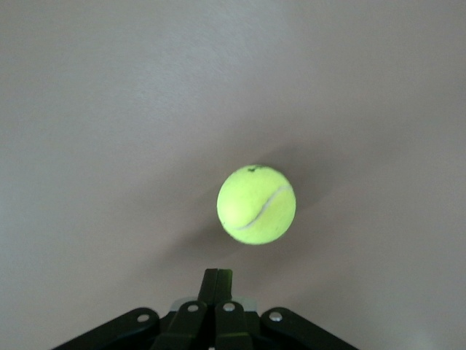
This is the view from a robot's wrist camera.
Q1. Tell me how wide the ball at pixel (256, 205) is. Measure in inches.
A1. 2.6 in

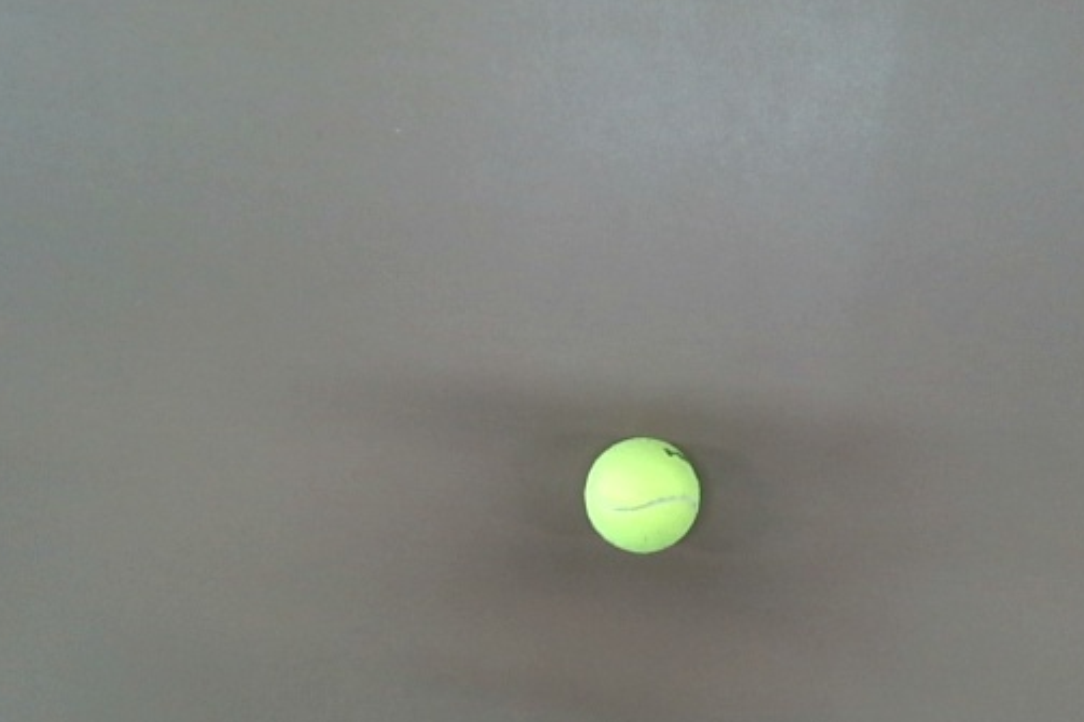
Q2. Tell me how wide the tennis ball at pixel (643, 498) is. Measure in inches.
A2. 2.7 in

